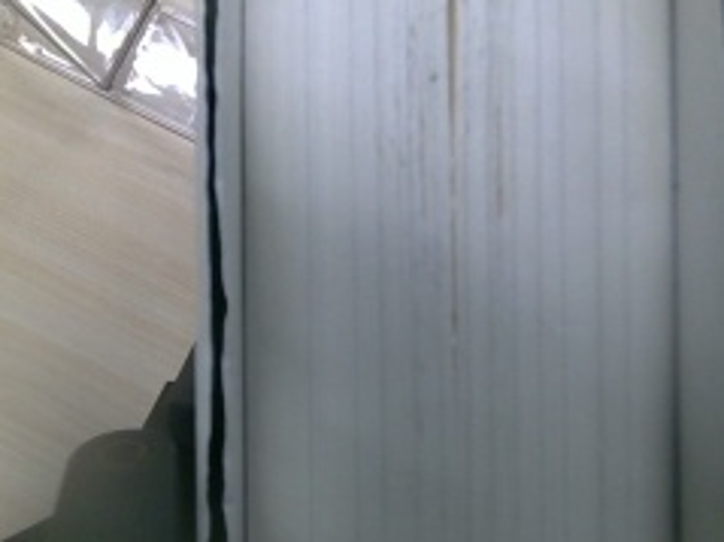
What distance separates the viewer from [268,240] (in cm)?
6.2

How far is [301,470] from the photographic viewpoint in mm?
62

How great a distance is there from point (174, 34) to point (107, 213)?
8.4cm

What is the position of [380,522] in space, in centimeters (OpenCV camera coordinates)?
(0.2, 2.4, 6.2)

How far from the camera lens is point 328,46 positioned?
0.062 m

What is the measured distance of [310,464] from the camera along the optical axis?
62 mm

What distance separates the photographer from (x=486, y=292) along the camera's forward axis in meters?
0.062

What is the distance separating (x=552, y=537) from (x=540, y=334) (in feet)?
0.063

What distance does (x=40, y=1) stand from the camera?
0.289 metres

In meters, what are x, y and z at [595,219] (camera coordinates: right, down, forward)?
(0.021, -0.005, 0.062)

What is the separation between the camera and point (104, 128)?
0.952ft

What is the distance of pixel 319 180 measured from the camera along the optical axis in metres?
0.062

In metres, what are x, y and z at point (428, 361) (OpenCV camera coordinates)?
(0.006, 0.009, 0.062)

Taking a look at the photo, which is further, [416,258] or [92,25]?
[92,25]

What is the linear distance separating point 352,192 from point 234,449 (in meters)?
0.027

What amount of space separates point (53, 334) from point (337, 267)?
26.5 cm

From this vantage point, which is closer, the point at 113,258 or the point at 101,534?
the point at 101,534

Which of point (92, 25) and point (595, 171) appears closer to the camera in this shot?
point (595, 171)

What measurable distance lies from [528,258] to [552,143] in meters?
0.011

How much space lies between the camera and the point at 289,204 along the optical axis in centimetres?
6.2

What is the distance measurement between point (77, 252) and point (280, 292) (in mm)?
256
